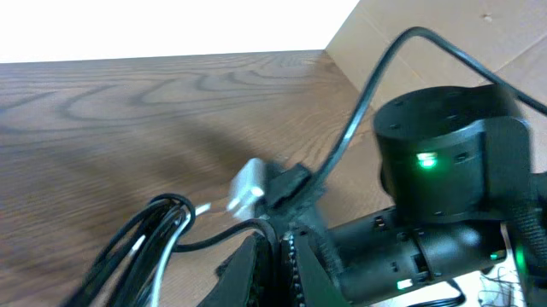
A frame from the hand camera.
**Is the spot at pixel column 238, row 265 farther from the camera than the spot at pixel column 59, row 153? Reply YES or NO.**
NO

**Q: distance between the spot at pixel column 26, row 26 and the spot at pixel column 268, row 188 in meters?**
Approx. 0.454 m

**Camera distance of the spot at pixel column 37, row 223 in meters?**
Approx. 0.320 m

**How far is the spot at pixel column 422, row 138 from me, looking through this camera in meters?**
Approx. 0.129 m

